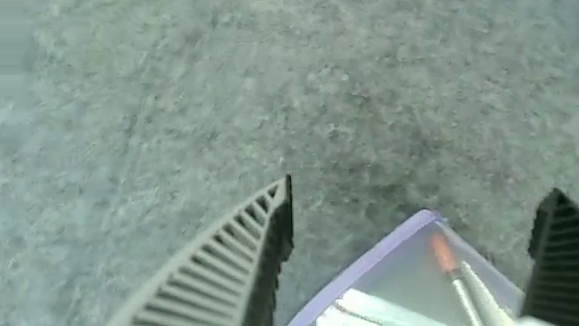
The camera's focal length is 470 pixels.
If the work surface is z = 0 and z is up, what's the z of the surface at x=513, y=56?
0.0 in.
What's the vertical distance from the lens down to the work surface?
10.9 in.
